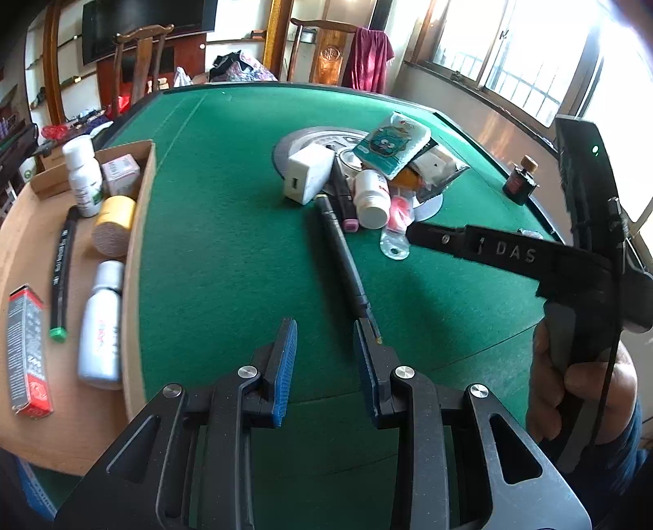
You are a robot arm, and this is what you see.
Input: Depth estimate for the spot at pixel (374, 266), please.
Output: 20.5 centimeters
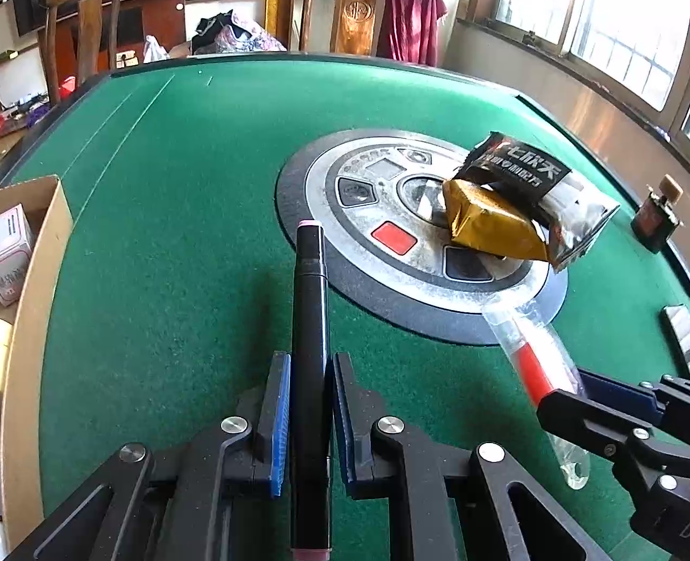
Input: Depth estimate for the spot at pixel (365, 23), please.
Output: 92.5 centimeters
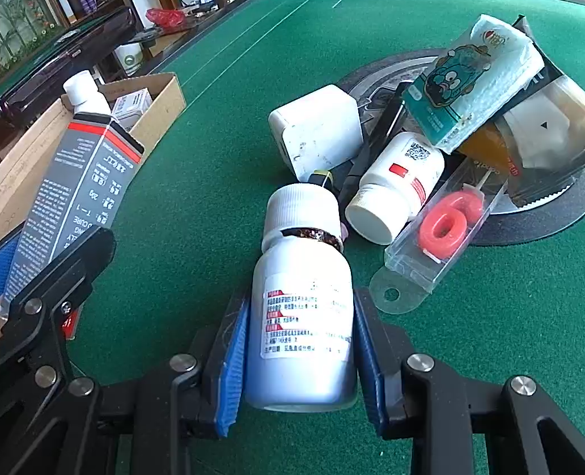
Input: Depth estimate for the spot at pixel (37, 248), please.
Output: 10.7 centimeters
